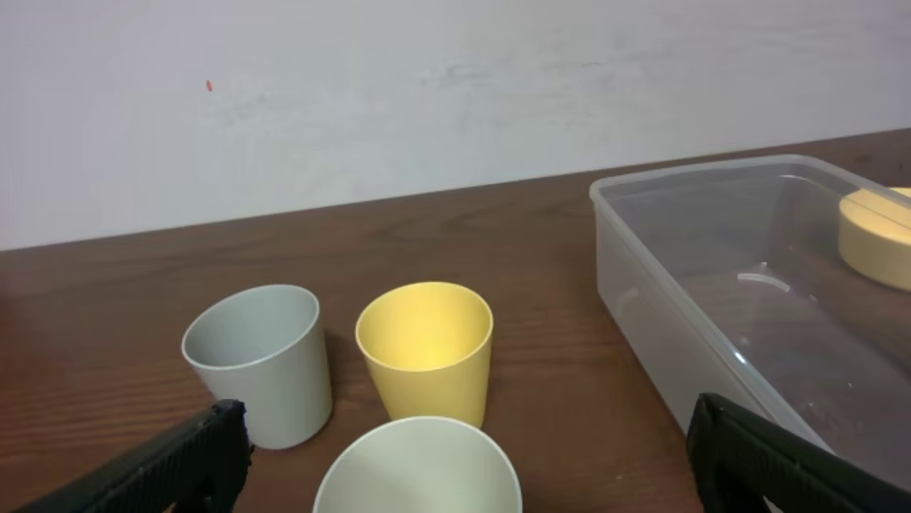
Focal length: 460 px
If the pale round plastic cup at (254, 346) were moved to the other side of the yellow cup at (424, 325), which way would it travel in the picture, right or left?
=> right
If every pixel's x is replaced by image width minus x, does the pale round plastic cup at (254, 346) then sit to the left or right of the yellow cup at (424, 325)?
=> right
